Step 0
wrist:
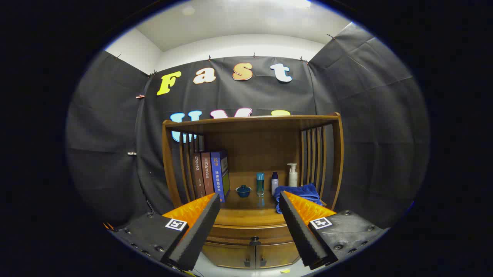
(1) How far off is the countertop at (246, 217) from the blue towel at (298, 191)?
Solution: It's about 23.7 cm.
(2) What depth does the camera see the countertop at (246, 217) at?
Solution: About 39.3 cm.
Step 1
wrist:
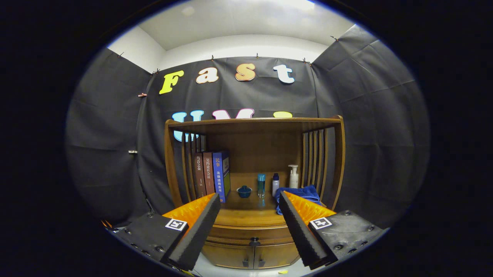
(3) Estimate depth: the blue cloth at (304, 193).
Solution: The camera is 44.5 cm from the blue cloth at (304, 193).
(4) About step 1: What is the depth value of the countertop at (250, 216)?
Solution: The camera is 40.7 cm from the countertop at (250, 216).
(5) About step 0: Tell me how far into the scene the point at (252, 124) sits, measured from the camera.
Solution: About 43.8 cm.
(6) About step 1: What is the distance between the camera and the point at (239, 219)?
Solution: 38.6 cm from the camera.
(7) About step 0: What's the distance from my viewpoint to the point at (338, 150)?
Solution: That's 36.5 cm.
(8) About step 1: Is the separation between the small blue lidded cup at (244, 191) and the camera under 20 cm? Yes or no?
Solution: No
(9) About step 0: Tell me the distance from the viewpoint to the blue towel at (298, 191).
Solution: Close to 45.3 cm.
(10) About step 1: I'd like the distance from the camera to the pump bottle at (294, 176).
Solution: Estimated at 58.5 cm.
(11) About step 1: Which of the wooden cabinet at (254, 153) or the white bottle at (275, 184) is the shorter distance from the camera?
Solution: Should be the white bottle.
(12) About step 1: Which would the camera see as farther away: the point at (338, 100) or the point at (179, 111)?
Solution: The point at (179, 111) is farther.
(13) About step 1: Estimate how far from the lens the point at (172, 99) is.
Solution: Close to 114.5 cm.
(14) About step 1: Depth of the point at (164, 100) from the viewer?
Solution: Depth: 112.9 cm.
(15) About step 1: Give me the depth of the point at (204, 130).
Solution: Looks like 51.8 cm.
